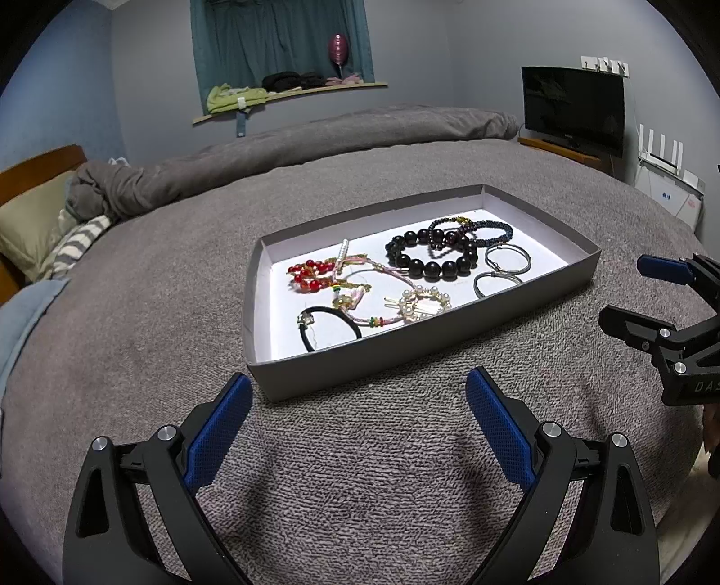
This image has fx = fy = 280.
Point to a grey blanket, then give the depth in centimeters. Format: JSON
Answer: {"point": [135, 315], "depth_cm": 26}
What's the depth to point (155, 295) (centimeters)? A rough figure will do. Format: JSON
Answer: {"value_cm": 29}
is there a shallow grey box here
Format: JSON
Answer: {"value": true}
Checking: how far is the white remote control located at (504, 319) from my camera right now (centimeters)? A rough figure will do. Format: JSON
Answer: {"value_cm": null}
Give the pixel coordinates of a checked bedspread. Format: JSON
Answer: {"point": null}
